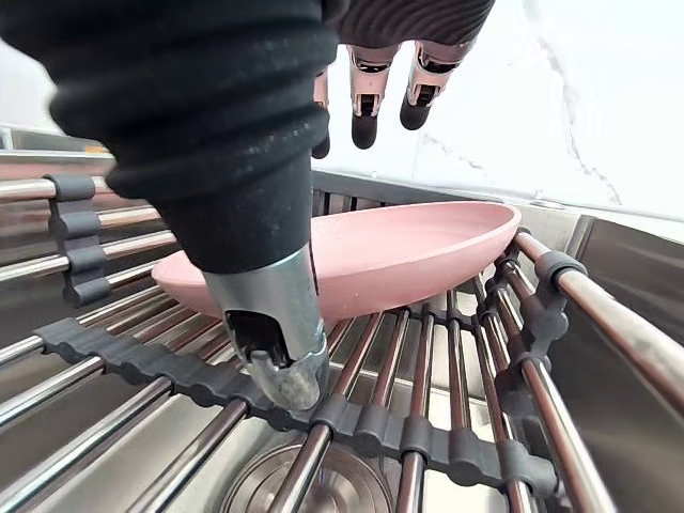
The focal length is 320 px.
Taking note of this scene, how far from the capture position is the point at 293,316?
0.066 m

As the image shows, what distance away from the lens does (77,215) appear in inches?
6.65

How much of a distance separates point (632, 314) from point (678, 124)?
1.423ft

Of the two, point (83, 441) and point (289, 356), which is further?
point (83, 441)

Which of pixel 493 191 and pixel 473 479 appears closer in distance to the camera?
pixel 473 479

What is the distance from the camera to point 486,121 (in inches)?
15.10

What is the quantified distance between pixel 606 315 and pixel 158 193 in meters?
0.089

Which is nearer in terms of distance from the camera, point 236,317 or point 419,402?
point 236,317

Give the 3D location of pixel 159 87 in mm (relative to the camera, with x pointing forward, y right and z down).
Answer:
(39, -21, -22)

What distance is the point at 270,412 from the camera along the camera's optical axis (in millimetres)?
114

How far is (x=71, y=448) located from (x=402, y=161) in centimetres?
41.4

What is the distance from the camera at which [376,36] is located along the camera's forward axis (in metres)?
0.086

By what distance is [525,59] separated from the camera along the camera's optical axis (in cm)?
36.3

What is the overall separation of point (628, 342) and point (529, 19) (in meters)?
0.447

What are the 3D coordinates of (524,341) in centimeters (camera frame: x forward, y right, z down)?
(12.2, 7.2, 2.8)

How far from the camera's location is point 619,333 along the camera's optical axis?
0.063m

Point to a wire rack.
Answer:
(450, 428)

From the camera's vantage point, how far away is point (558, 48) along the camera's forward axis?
0.353m
